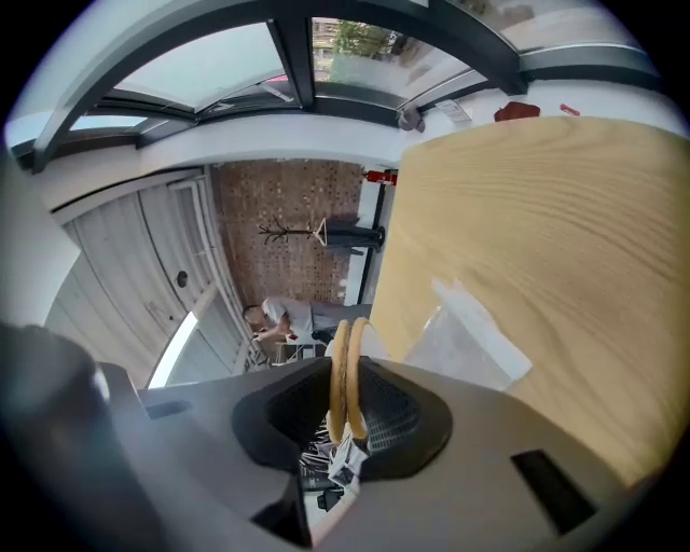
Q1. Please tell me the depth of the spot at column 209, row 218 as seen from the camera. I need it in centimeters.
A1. ~181.2 cm

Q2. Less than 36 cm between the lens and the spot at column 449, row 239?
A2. yes

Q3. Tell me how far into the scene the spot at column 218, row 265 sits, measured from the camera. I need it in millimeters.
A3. ~2157 mm

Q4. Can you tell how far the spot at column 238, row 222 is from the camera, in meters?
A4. ~2.138 m

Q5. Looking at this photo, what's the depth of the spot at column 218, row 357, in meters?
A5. ~2.457 m

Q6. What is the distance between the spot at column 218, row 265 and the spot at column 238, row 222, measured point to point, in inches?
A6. ~29.2 in

